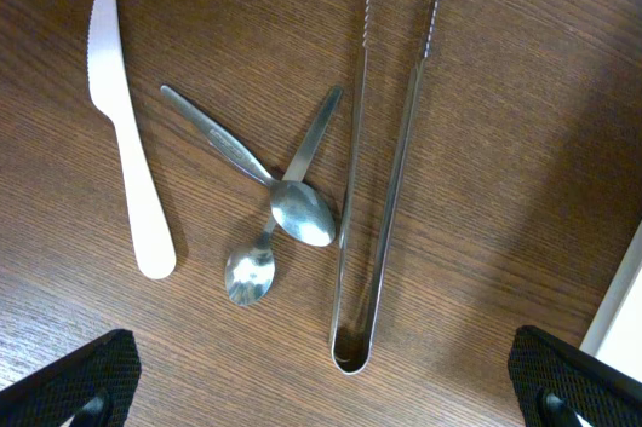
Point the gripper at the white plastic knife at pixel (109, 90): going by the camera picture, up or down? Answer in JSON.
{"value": "up"}

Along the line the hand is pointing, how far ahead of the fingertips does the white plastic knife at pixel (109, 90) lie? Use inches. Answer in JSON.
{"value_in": 6.4}

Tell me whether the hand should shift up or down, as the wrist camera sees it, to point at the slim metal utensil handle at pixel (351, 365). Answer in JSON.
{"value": "down"}

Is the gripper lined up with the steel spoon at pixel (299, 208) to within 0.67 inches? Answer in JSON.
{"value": false}

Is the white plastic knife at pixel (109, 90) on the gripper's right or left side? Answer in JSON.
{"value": "left"}

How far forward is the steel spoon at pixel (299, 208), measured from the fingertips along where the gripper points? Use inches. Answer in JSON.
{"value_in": 5.0}

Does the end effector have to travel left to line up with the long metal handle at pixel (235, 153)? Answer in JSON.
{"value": true}

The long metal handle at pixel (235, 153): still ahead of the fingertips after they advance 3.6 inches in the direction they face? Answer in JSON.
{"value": true}

